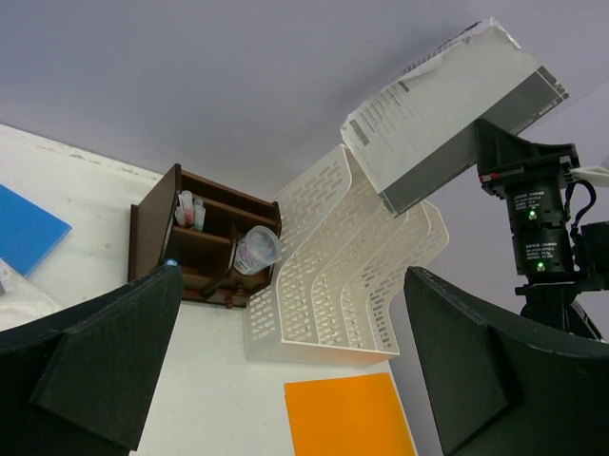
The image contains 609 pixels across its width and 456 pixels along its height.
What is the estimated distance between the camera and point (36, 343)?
7.2 cm

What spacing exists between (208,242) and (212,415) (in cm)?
23.7

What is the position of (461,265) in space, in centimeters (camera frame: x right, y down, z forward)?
(35.5, 7.5, 85.1)

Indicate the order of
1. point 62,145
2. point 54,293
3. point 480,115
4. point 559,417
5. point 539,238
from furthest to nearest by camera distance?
point 62,145 → point 480,115 → point 54,293 → point 539,238 → point 559,417

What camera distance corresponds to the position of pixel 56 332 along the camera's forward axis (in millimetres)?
80

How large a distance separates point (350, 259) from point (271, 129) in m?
0.279

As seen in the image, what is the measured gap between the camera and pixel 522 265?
16.35 inches

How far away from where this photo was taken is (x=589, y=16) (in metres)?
0.592

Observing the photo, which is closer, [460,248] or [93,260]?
[93,260]

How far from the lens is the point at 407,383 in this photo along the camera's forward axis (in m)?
0.870

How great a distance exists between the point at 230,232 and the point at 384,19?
14.42 inches

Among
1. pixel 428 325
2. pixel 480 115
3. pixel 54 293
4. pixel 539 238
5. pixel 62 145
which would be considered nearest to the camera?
pixel 428 325

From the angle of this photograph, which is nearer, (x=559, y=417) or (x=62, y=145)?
(x=559, y=417)

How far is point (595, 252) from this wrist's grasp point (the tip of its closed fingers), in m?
0.374

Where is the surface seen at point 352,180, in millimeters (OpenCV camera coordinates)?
(73, -85, 603)

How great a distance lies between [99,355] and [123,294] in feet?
0.070

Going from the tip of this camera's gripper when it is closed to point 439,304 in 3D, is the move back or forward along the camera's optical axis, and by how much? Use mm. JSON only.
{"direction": "back", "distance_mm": 37}

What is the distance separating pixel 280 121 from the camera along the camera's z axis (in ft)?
2.014

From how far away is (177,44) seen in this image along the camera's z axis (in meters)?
0.463

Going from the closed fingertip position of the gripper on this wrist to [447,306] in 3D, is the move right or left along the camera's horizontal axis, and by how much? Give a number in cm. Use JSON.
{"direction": "right", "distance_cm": 4.6}

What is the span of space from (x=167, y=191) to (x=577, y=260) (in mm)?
486

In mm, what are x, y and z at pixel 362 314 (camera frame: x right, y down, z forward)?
(111, 166, 751)

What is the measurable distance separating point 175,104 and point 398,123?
1.065ft

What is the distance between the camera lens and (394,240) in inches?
29.46

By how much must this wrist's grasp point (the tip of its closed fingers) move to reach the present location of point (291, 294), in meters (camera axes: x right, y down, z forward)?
(-0.020, 0.088, 0.481)

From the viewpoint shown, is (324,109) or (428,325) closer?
(428,325)

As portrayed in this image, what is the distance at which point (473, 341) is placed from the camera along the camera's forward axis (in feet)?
0.296
